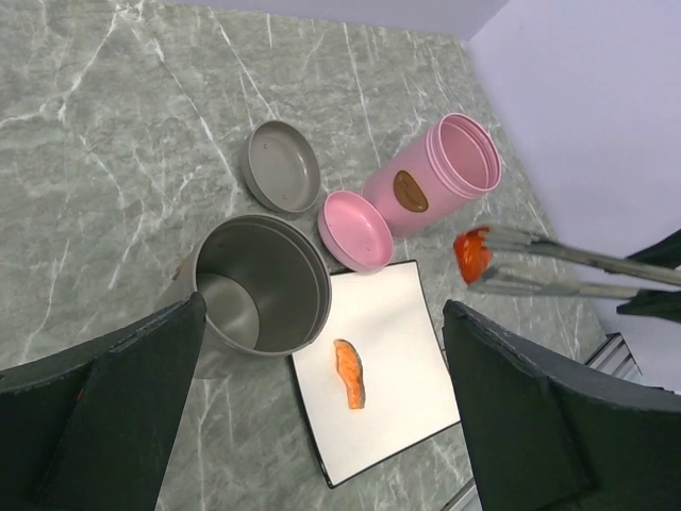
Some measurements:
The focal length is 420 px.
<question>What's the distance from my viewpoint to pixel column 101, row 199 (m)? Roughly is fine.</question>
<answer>0.40m.</answer>
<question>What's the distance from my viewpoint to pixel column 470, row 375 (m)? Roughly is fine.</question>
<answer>0.12m.</answer>
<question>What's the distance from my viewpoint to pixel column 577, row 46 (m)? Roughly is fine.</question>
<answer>0.78m.</answer>
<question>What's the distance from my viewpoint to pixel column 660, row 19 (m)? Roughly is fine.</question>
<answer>0.68m.</answer>
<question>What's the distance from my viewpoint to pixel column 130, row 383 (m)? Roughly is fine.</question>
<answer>0.10m.</answer>
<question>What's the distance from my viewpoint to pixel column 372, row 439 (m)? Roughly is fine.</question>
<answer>0.46m.</answer>
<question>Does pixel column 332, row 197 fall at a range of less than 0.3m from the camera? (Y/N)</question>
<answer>N.</answer>
